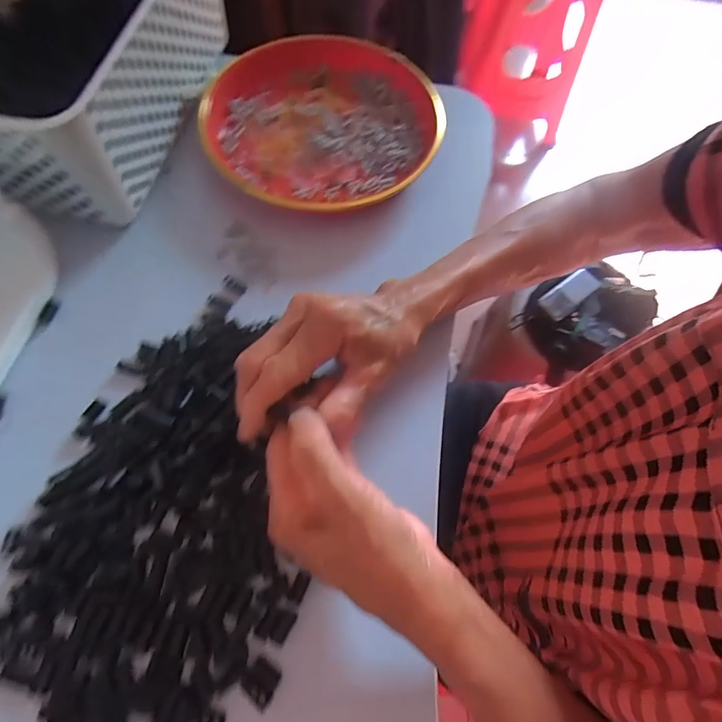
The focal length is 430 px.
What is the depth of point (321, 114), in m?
0.39
